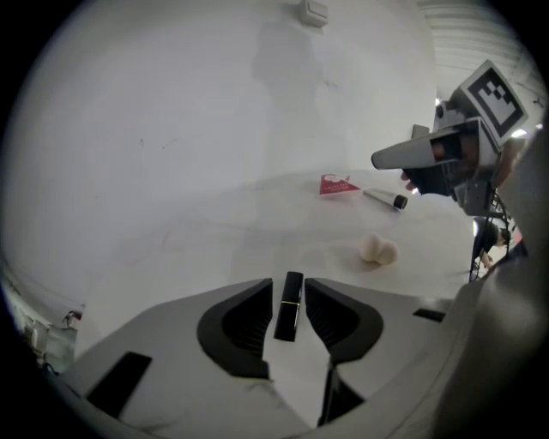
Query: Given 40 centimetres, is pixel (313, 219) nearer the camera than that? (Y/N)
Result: Y
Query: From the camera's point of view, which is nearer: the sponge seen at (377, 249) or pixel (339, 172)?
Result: The sponge seen at (377, 249)
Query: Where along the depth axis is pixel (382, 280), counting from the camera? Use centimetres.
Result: Roughly 14 centimetres
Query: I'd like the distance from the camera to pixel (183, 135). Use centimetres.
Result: Roughly 24 centimetres
